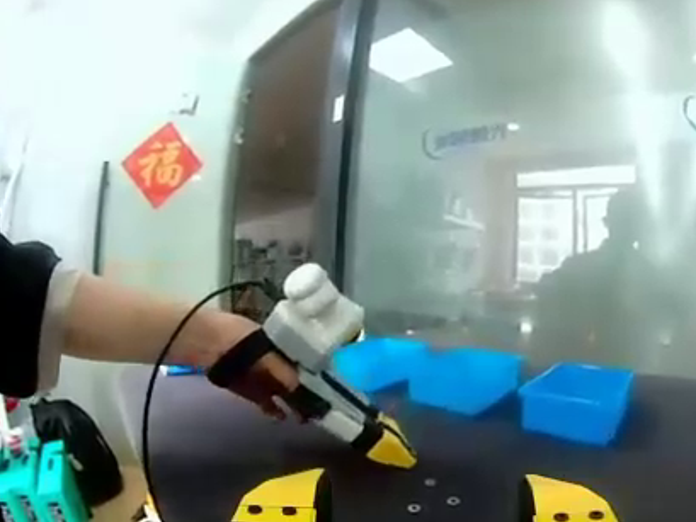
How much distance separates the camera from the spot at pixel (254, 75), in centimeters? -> 184.9 centimeters
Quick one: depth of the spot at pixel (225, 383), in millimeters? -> 295 millimeters
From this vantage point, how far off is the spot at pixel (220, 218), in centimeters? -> 182.5 centimeters
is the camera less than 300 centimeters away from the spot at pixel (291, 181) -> Yes
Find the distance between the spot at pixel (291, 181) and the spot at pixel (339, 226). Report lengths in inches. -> 20.0 inches
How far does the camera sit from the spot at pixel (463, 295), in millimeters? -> 808 millimeters
